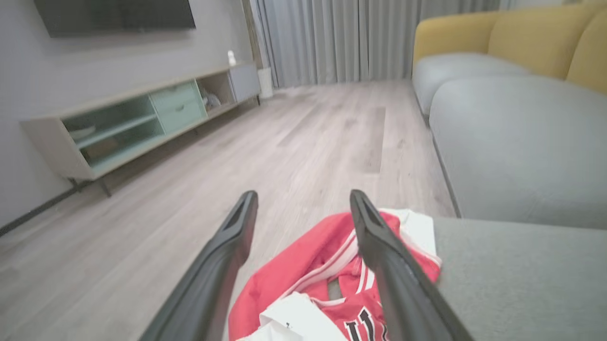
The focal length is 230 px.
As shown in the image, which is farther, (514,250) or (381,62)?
(381,62)

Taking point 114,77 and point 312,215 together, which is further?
point 114,77

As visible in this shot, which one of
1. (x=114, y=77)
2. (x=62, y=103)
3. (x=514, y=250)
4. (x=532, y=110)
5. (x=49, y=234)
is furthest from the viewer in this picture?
(x=114, y=77)

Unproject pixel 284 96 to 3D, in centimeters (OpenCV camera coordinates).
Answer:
(-26.2, -115.5, 317.7)

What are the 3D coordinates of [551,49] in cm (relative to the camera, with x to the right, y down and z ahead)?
(134.6, -71.3, 116.1)

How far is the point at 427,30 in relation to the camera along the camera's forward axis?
2.200 m

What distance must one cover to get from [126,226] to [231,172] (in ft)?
1.982

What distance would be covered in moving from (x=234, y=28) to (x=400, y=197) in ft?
9.684

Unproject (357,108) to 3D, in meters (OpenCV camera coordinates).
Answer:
(0.521, -0.698, 2.233)

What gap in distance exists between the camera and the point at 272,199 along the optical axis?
113.9 cm

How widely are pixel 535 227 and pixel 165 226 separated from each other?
4.068ft

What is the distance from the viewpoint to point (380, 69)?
324.1 centimetres

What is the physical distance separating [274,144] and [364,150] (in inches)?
26.81

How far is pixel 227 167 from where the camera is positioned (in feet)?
4.973

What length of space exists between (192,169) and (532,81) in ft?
6.185

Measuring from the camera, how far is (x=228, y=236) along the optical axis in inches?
3.02

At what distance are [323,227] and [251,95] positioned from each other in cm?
261.9

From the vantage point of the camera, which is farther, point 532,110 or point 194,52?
point 194,52

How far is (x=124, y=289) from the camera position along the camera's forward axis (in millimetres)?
791

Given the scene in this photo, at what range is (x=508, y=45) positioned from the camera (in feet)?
5.368

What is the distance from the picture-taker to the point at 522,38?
4.767 feet

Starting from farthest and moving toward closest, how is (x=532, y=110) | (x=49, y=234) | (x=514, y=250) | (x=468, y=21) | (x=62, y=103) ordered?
1. (x=468, y=21)
2. (x=62, y=103)
3. (x=49, y=234)
4. (x=532, y=110)
5. (x=514, y=250)

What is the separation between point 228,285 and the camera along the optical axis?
0.231ft
